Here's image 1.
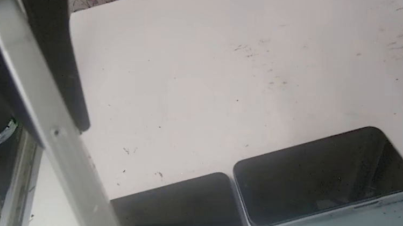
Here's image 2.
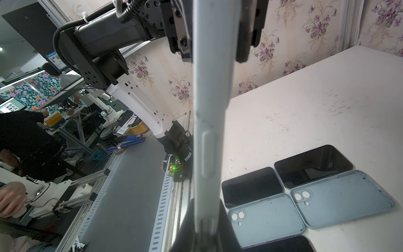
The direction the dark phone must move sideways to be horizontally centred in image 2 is left.
